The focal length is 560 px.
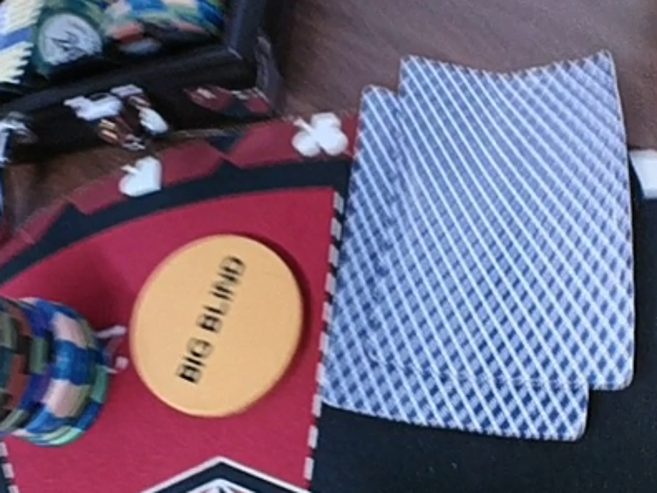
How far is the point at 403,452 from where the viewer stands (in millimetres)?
120

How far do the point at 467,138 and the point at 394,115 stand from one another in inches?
0.79

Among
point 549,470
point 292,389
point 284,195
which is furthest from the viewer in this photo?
point 284,195

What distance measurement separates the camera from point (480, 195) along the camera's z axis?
0.13m

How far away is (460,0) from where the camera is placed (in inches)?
6.80

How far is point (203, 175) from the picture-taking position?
16.7 centimetres

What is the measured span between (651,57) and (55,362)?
0.19m

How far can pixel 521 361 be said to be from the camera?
0.12 metres

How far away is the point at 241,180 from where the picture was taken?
0.16 meters

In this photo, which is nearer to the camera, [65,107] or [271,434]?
[271,434]

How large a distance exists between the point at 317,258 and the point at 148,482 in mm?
74

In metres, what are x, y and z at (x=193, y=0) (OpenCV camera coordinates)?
(-0.038, -0.073, 0.153)

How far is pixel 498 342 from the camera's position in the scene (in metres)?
0.12

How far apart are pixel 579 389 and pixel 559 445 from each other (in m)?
0.01

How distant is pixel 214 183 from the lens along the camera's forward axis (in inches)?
6.48

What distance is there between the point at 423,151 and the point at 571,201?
0.04 meters

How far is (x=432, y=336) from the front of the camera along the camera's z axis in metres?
0.12

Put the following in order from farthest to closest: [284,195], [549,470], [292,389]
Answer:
[284,195] > [292,389] > [549,470]

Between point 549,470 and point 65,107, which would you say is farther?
point 65,107

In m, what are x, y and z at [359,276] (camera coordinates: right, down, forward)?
(0.007, 0.007, 0.129)

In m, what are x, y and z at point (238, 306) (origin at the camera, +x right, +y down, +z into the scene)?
(-0.023, 0.015, 0.142)

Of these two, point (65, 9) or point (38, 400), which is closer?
point (38, 400)

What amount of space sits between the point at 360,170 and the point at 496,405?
0.214 feet
